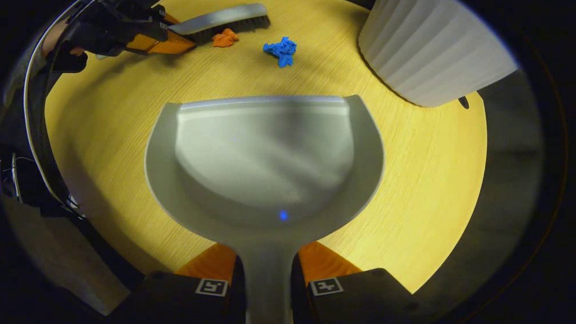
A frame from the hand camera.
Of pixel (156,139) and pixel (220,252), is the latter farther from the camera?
no
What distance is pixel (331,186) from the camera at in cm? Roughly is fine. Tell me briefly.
17 centimeters.
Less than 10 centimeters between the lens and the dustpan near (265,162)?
no
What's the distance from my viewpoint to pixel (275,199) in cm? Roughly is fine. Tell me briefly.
Depth: 16 centimeters.
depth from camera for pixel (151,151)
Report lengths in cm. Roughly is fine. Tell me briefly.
Somewhere near 12 centimeters.
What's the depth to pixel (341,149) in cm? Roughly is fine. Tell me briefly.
18 centimeters from the camera.
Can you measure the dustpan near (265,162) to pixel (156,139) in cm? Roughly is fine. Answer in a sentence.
They're about 11 centimeters apart.
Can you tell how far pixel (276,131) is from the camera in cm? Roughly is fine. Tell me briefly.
About 17 centimeters from the camera.
